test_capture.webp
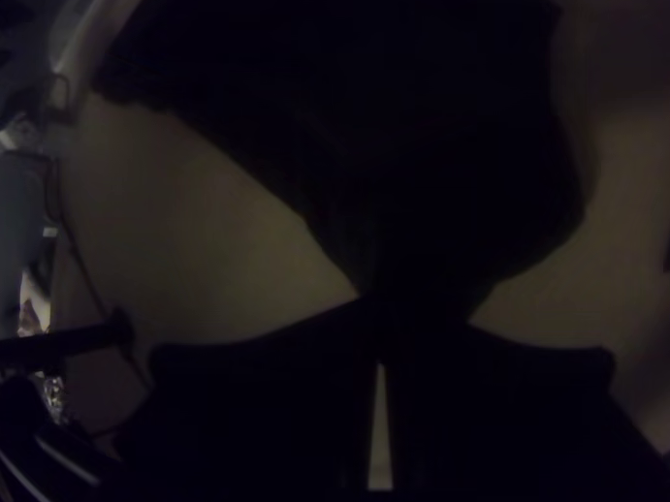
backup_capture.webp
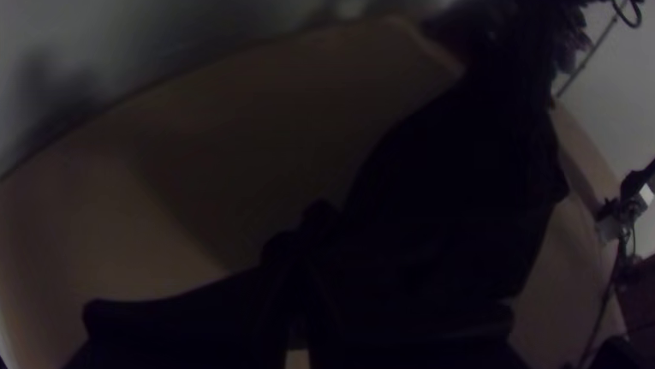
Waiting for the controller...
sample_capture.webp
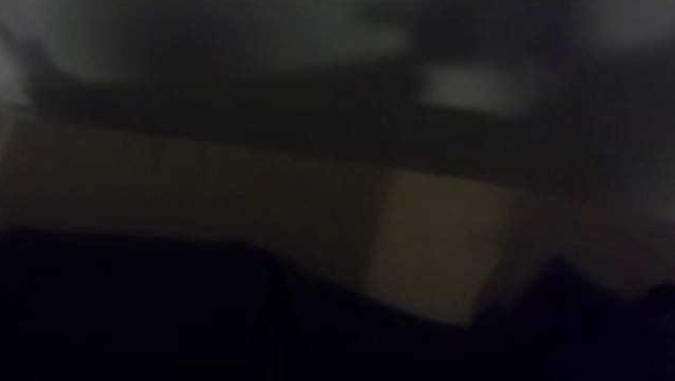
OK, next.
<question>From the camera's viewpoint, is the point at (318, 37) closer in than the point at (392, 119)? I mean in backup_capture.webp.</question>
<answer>No.</answer>
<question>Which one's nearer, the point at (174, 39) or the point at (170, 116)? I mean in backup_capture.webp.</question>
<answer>point at (170, 116)</answer>
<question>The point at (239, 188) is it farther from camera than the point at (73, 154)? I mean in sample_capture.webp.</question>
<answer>No.</answer>
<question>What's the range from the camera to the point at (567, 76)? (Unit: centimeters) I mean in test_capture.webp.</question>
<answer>14.9</answer>
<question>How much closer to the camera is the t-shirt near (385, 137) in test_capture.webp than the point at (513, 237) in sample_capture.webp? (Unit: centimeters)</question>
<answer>5.8</answer>
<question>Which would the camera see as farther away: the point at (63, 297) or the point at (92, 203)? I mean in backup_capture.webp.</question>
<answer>point at (92, 203)</answer>
